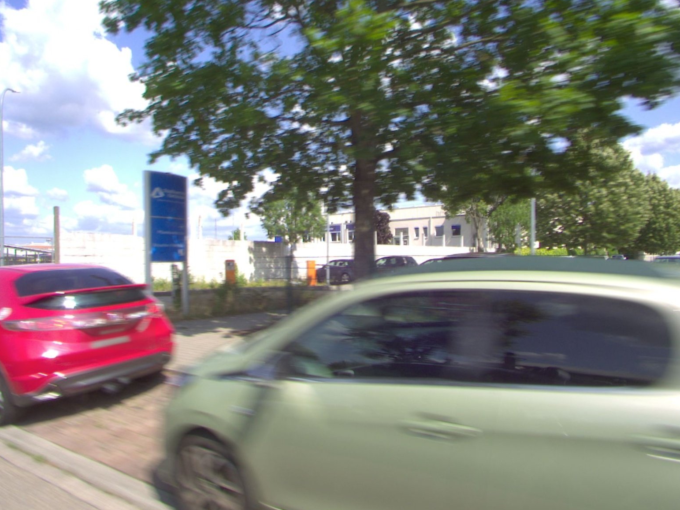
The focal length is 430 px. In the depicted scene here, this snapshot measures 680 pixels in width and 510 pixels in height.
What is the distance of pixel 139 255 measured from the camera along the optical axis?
19924mm

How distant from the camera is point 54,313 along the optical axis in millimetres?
3966

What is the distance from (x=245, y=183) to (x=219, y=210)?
88 cm

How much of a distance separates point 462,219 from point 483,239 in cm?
462

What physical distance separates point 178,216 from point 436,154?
242 inches

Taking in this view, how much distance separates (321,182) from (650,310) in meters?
11.3

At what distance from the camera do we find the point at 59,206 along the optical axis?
57.4 feet

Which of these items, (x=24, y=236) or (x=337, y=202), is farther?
(x=24, y=236)

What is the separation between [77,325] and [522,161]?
7.77m

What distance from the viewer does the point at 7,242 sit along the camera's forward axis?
16063 millimetres

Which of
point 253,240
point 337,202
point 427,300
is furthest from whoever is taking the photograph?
point 253,240

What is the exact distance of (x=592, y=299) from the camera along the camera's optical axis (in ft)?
5.49

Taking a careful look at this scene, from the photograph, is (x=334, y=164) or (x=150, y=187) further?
(x=334, y=164)

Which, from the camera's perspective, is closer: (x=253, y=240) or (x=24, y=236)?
(x=24, y=236)

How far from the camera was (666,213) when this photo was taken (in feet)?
106

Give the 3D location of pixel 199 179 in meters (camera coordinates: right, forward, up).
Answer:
(-2.82, 8.62, 1.46)

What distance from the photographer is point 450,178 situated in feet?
23.6

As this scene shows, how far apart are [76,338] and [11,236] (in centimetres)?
1587

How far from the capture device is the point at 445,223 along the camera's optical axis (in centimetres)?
5010

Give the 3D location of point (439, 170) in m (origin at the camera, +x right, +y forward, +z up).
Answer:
(1.63, 7.19, 1.34)

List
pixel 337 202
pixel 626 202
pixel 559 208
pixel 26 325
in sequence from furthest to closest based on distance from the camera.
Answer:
pixel 559 208
pixel 626 202
pixel 337 202
pixel 26 325

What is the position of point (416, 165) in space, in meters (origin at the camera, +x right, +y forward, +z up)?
(1.80, 10.34, 2.05)

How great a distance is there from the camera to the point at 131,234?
19.7 meters
